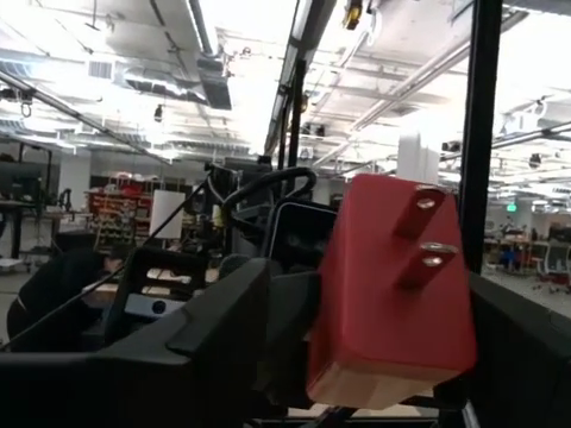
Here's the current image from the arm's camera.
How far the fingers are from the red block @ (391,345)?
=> Distance is 35 mm.
